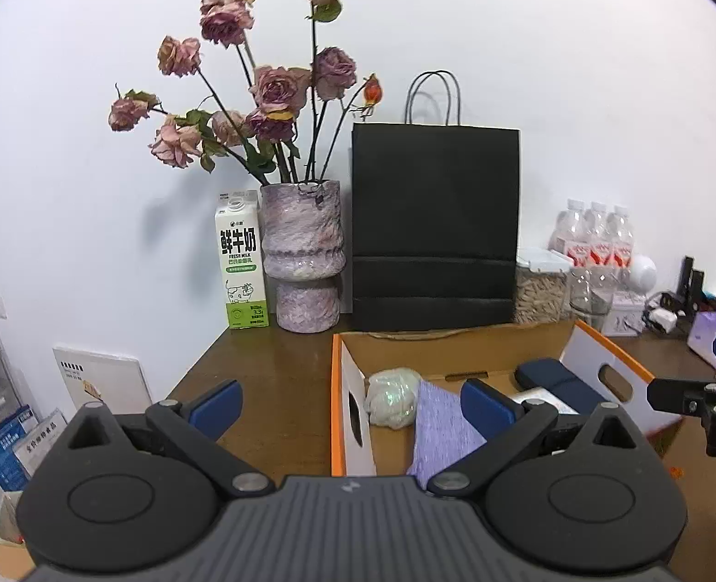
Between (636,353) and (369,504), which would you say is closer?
(369,504)

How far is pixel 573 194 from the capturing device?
1.827ft

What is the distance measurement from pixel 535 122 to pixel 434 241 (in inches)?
12.79

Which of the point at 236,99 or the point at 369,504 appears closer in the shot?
the point at 369,504

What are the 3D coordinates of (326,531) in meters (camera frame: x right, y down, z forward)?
(-0.005, 0.039, 0.046)

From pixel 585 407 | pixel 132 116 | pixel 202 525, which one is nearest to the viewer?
pixel 202 525

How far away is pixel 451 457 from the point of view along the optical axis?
0.866ft

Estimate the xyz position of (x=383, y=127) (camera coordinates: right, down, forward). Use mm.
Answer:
(39, -239, 461)

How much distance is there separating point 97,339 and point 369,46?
0.973 m

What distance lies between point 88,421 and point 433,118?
61.7 centimetres

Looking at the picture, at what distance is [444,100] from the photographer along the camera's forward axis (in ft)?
1.731

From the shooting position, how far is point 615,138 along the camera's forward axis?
1.661ft

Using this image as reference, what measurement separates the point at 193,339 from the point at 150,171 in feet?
1.276

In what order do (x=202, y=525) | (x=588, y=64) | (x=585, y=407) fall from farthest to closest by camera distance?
(x=588, y=64), (x=585, y=407), (x=202, y=525)

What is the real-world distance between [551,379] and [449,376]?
0.132 meters

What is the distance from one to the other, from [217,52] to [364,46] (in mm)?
287

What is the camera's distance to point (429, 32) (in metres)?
0.483

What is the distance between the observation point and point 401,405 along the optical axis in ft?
1.034

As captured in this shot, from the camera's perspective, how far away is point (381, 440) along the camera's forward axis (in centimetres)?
31.6

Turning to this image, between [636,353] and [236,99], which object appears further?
[236,99]

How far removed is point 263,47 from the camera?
1.659 ft

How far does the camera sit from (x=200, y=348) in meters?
0.722

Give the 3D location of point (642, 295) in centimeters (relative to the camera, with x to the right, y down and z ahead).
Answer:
(61.0, 0.7, 54.8)
